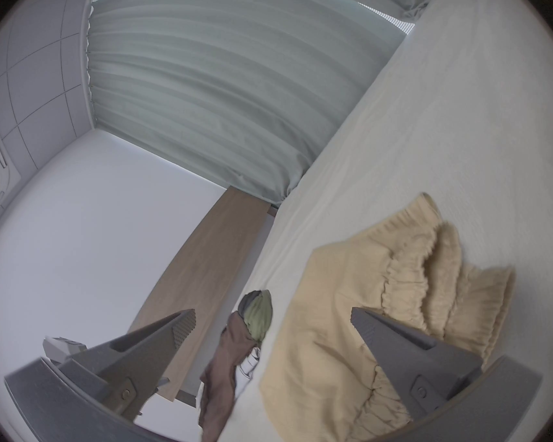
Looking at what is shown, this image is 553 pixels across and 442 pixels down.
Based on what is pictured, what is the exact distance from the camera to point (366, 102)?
55.2 cm

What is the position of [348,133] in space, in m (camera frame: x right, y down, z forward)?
(0.284, -0.347, 0.593)

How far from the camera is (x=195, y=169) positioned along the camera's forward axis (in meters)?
1.332

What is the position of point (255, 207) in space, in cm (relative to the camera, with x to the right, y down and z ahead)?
(-17.0, -11.3, 134.9)

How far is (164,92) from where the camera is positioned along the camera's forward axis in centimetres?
91.2

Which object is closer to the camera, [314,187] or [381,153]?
[381,153]

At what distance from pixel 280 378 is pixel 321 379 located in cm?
6.9

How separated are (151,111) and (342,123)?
1.462 metres

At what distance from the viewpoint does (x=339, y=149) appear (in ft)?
1.980

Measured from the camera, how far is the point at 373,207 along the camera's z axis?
23.7 centimetres

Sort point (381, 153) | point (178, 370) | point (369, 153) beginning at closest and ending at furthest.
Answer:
1. point (381, 153)
2. point (369, 153)
3. point (178, 370)

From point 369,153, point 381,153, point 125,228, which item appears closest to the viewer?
point 381,153

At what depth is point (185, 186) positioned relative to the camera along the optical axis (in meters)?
1.307

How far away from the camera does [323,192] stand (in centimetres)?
52.2

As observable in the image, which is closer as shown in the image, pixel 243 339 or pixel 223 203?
pixel 243 339

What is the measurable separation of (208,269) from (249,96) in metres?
1.084

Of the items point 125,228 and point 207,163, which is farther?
point 207,163

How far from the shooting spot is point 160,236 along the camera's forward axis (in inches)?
39.68

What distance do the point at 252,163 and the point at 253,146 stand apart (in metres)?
0.137

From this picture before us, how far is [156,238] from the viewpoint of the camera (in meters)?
0.986

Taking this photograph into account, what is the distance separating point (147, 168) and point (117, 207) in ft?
1.533

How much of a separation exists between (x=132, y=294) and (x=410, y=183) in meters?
1.249

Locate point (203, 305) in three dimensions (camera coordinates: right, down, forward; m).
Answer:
(-0.409, 0.477, 0.833)
